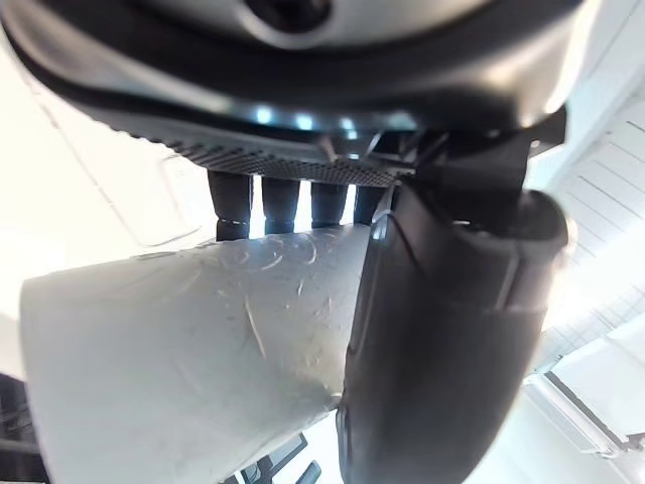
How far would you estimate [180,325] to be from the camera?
3.43 inches

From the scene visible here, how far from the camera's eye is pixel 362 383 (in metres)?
0.072

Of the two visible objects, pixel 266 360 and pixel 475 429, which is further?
pixel 266 360

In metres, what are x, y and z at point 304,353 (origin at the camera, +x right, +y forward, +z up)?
(-0.010, 0.097, -0.032)

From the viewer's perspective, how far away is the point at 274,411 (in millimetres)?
87

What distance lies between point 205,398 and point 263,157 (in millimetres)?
64

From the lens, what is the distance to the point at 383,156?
6.1 centimetres

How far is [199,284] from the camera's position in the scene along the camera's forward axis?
95 millimetres

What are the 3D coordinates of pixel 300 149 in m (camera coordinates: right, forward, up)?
(-0.007, 0.060, 0.020)

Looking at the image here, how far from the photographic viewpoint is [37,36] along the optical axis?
4.2 centimetres

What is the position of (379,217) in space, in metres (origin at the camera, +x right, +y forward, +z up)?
(0.009, 0.062, 0.007)

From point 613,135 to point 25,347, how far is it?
2005 millimetres

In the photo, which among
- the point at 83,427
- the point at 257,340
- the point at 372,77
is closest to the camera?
the point at 372,77

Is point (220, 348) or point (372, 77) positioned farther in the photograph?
point (220, 348)

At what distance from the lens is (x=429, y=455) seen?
68 millimetres

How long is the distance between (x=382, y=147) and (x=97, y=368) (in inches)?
3.39

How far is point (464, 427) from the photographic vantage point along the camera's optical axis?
0.206ft

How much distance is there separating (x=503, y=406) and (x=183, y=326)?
3.23 inches

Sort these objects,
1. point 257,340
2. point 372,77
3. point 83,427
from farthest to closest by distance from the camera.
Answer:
point 257,340, point 83,427, point 372,77

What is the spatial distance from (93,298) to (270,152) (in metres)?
0.064

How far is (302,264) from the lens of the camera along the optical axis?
0.360 ft

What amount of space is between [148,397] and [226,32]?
0.082 m

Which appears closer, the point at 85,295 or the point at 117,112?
the point at 117,112
